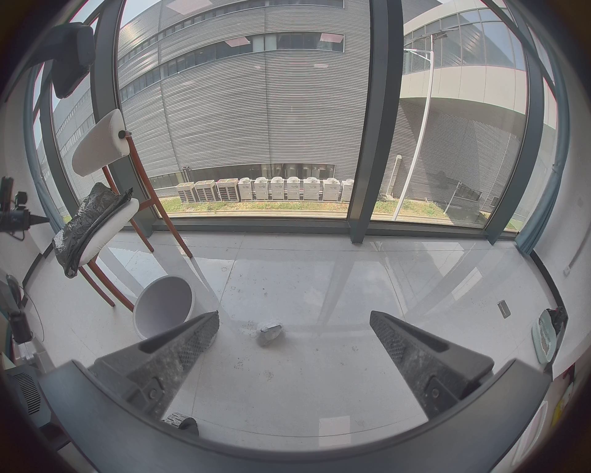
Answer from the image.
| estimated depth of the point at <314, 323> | 57.3 cm. |
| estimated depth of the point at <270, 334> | 48.6 cm. |
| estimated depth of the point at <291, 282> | 71.6 cm. |
